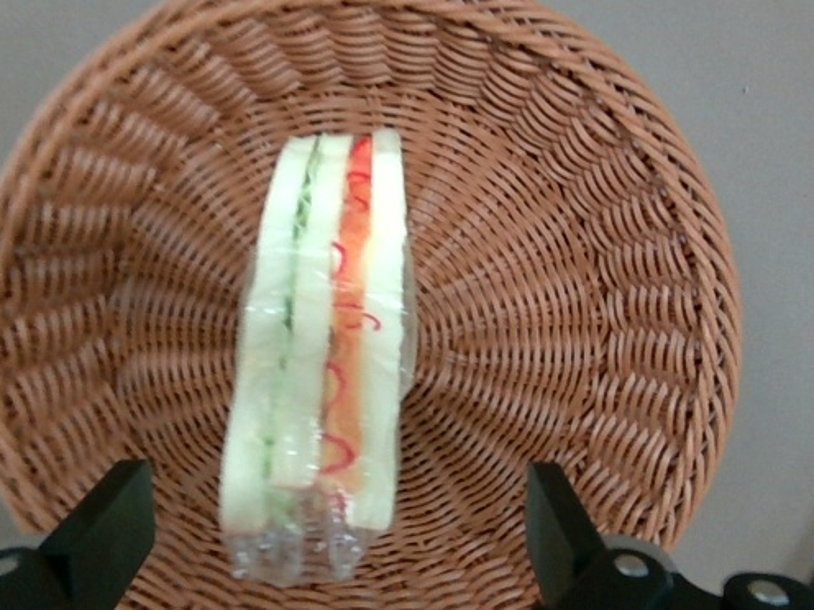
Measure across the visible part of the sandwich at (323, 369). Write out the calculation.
Real span ≈ 13.9 cm
Endpoints: (295, 582), (355, 136)
Apparent span = √((355 - 295)² + (582 - 136)²) = 450 px
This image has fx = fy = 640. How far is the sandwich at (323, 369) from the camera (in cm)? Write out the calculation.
Depth = focal length · real span / apparent span = 640 · 13.9 / 450 = 19.8 cm
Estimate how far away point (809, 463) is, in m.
0.309
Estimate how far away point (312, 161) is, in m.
0.209
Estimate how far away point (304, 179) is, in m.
0.205
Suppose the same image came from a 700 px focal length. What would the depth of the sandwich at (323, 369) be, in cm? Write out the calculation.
Depth = focal length · real span / apparent span = 700 · 13.9 / 450 = 21.6 cm
